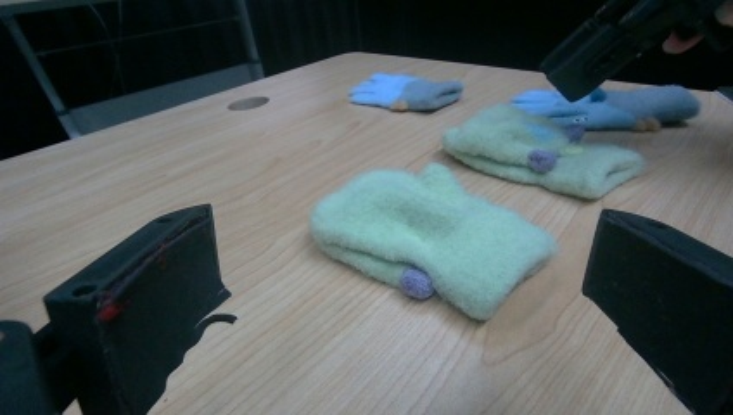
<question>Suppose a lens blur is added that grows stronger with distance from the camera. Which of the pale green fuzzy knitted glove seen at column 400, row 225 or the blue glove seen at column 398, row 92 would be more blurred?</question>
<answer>the blue glove</answer>
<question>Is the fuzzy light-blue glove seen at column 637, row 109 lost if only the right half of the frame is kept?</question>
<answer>no</answer>
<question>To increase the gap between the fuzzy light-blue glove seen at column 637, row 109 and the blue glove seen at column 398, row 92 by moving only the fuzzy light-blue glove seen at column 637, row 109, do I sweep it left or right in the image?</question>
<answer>right</answer>
